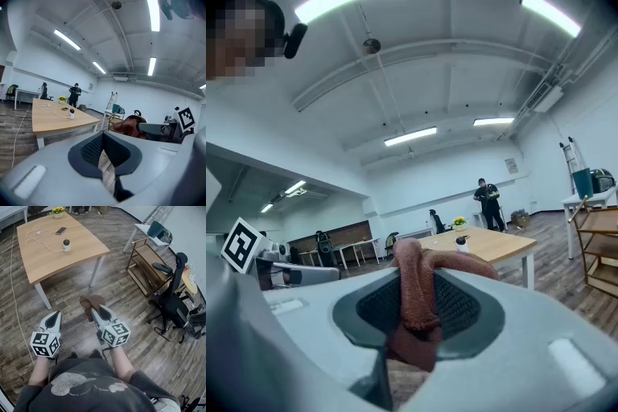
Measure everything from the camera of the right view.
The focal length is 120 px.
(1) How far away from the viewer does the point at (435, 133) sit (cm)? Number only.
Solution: 326.8
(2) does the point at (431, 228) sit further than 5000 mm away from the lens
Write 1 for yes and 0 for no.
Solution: 0
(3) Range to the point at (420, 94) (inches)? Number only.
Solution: 80.4
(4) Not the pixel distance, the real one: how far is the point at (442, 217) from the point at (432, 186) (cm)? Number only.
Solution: 105.6
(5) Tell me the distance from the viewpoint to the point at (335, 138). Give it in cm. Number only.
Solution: 254.1
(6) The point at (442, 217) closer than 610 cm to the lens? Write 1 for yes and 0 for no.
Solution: 1
